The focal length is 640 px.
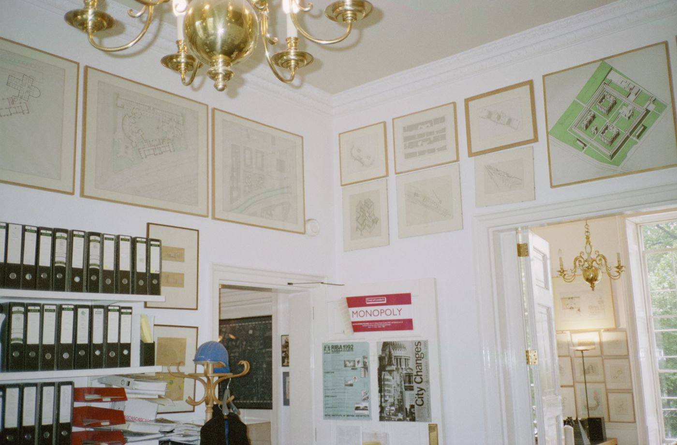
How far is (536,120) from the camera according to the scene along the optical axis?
14.4 feet

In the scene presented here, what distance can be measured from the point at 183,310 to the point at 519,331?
2284mm

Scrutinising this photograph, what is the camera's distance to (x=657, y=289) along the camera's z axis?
8.82 meters

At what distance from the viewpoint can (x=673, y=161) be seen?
3828 mm

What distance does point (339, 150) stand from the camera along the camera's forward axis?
547cm

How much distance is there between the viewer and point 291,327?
5.29 m

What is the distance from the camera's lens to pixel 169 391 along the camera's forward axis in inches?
155

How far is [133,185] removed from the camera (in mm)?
3963

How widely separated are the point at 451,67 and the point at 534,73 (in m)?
0.64

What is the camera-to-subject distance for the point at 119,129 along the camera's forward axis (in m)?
3.96

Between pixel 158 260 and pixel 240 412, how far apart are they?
125 inches

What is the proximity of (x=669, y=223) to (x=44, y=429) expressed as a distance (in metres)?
8.51

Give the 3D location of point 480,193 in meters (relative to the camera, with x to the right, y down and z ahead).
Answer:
(1.02, -0.21, 4.58)

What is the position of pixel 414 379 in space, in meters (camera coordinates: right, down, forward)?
(0.54, 1.12, 4.55)

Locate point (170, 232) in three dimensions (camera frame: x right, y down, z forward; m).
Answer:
(-1.08, 0.06, 4.10)

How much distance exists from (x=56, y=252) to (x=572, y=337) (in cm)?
733

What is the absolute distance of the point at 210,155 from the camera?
4488 millimetres

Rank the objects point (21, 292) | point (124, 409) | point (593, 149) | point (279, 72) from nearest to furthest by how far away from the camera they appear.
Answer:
point (21, 292) < point (124, 409) < point (593, 149) < point (279, 72)

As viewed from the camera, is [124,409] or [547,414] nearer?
[124,409]

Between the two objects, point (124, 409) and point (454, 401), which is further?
point (454, 401)

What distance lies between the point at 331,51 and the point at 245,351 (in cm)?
330

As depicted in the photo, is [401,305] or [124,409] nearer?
[124,409]

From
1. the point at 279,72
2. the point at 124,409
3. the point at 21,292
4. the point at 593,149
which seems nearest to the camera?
the point at 21,292
